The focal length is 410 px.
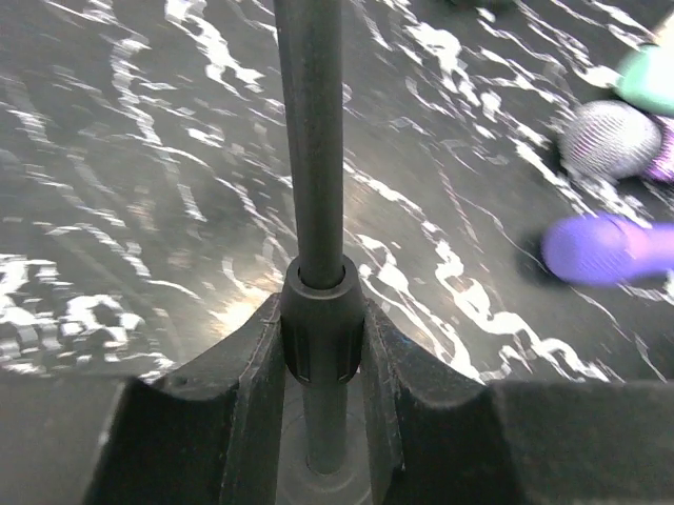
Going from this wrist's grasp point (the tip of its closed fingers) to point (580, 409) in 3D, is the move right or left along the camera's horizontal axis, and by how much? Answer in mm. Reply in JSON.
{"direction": "right", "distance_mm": 22}

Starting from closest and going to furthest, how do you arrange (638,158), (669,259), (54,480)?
1. (54,480)
2. (669,259)
3. (638,158)

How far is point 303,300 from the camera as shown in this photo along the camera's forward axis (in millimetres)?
117

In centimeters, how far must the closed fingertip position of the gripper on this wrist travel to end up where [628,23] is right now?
36.5

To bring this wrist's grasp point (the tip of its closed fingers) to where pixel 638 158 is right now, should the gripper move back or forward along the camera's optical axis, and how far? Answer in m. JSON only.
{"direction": "forward", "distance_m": 0.122}

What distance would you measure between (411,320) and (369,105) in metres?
0.158

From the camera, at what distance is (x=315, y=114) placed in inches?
3.48

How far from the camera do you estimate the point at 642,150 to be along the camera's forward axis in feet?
0.882

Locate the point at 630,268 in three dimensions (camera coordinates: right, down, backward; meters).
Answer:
(0.186, 0.008, -0.251)

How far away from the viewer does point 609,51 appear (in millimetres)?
321

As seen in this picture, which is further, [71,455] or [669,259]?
[669,259]

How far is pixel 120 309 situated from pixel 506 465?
0.828 feet

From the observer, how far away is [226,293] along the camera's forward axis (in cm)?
25.0

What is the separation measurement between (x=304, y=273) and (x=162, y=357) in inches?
6.42

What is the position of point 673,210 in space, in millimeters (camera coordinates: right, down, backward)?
(253, -33, -300)

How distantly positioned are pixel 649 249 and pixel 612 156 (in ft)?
0.237

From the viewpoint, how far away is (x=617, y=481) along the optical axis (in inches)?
1.15

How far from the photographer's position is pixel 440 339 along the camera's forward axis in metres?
0.258

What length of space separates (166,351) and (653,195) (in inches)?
13.95

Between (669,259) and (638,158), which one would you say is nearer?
(669,259)

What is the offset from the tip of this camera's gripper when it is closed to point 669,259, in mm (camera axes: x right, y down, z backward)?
(210, -16, -100)

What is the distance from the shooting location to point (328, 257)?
114mm

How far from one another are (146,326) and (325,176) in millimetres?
188

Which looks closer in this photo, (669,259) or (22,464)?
(22,464)

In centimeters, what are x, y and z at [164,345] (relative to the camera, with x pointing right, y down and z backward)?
(-9.7, 5.3, -24.2)

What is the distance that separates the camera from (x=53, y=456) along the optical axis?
30mm

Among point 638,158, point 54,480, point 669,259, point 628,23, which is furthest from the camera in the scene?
point 628,23
